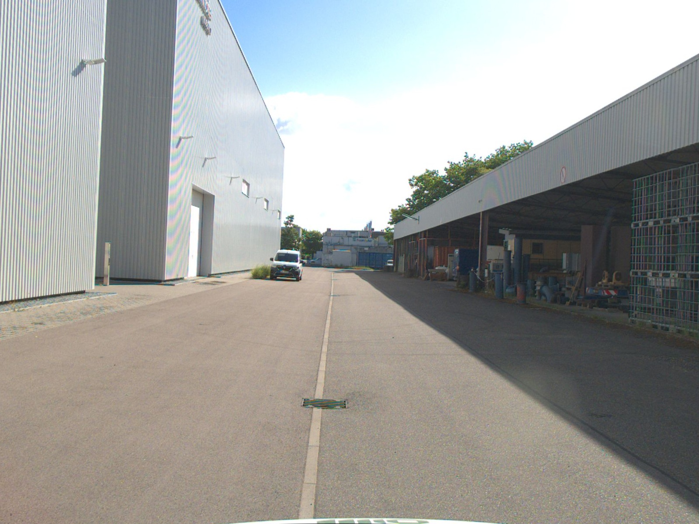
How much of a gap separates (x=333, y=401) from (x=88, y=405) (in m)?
2.55

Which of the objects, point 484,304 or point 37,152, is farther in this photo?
point 484,304

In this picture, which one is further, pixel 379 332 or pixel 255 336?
pixel 379 332

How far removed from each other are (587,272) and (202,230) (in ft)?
76.7

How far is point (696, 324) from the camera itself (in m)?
15.9

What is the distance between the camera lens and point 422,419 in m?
6.73

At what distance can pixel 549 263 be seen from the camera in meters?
35.0

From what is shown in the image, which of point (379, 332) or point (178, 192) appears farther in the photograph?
point (178, 192)

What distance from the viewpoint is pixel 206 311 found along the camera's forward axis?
671 inches

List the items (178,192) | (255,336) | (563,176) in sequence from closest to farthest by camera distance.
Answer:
(255,336) < (563,176) < (178,192)

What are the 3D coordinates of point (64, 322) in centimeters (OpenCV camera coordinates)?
(-515, 103, 1263)

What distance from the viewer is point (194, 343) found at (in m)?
11.3

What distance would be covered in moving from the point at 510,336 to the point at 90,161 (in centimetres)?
1225

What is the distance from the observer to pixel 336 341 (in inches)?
518

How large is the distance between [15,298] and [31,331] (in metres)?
5.05

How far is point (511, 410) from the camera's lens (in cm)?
716

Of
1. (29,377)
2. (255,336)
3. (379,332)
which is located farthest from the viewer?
(379,332)

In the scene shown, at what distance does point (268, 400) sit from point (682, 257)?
11345mm

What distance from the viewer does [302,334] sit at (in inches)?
547

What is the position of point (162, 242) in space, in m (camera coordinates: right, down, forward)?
(-7.62, -0.77, 28.63)

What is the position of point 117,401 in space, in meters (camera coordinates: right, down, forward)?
(-2.24, 1.29, 6.80)

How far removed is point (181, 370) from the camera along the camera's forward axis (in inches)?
348

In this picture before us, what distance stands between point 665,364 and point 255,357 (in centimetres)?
615
